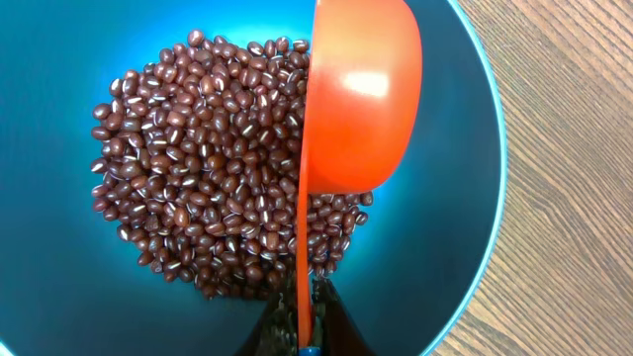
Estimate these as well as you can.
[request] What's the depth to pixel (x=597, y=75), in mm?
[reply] 232 mm.
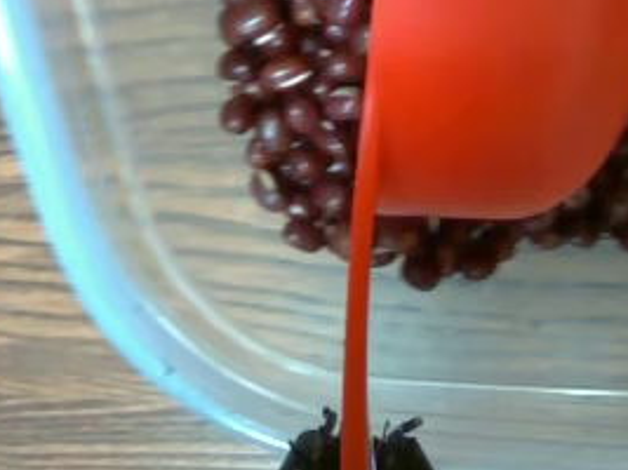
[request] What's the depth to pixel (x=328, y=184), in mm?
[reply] 124 mm.
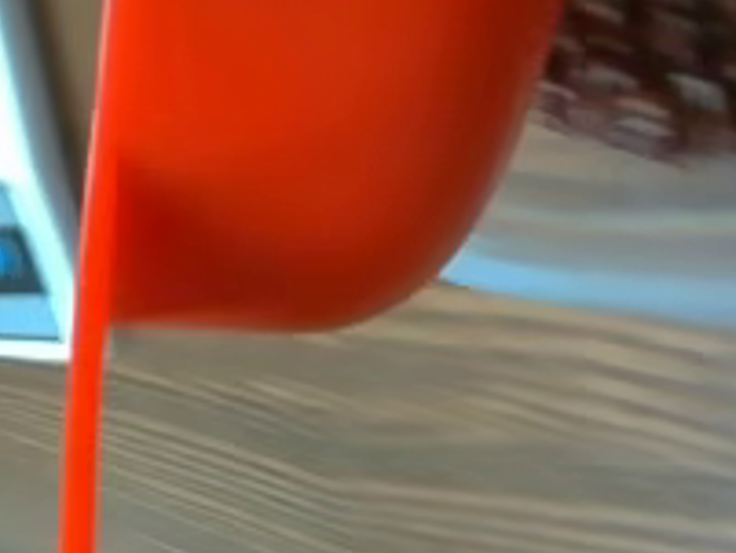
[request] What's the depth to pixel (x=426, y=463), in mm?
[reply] 290 mm.
